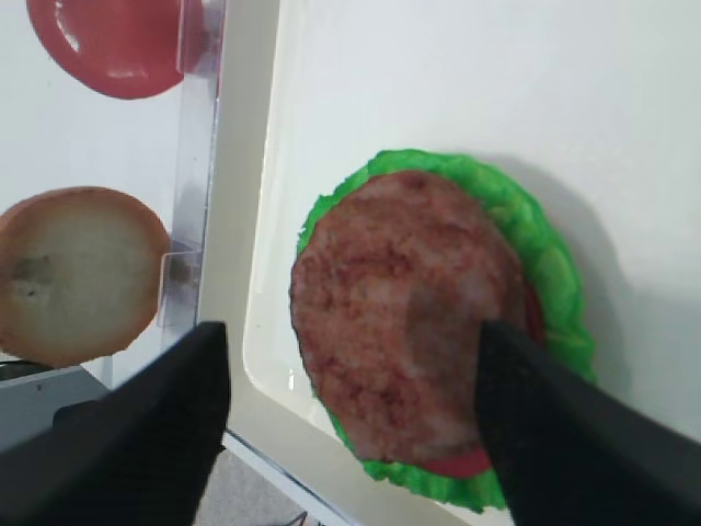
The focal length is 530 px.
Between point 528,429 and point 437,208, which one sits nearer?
point 528,429

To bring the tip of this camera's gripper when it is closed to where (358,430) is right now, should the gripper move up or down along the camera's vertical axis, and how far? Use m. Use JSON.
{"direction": "down", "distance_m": 0.034}

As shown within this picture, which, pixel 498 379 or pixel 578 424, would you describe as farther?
pixel 498 379

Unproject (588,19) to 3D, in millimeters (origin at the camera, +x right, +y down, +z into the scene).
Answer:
(72, -70, 165)

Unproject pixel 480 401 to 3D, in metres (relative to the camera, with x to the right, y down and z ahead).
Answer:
(0.028, 0.034, 0.118)

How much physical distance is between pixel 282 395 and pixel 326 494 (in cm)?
5.9

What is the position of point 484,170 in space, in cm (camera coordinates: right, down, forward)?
(4.1, -2.4, 16.7)

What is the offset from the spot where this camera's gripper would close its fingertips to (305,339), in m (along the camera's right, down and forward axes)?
(-0.017, 0.008, 0.070)

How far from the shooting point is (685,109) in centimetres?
15.1

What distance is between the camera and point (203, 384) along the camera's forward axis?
0.103m

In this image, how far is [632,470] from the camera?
0.063 metres

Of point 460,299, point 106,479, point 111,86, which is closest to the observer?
point 106,479

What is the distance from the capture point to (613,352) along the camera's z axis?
0.166m

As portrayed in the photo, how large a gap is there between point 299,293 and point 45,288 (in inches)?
5.58

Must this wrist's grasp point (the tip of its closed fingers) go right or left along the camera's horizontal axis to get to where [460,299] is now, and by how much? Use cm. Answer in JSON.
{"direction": "right", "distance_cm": 3.0}

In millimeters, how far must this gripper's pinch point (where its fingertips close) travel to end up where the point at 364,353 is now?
50

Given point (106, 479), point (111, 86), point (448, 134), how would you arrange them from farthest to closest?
point (111, 86), point (448, 134), point (106, 479)

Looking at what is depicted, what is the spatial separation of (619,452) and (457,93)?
0.151m

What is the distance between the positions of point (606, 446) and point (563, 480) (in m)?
0.011

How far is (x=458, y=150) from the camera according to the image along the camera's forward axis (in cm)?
19.6

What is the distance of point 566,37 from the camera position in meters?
0.170

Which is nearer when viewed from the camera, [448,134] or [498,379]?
[498,379]

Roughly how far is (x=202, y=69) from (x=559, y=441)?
227 millimetres

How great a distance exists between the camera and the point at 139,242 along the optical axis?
286 millimetres

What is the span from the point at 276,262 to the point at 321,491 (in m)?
0.104

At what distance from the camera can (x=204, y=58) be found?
0.249m

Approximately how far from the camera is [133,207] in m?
0.282
